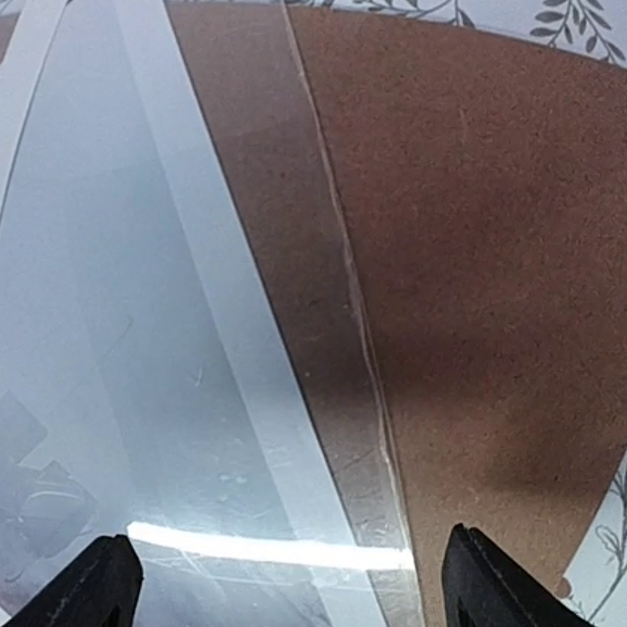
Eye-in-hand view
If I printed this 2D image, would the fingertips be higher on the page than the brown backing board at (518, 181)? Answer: No
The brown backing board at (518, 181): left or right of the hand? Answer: Right
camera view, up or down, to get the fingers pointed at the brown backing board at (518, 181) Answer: Up
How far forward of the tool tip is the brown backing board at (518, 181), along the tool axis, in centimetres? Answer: 4 cm
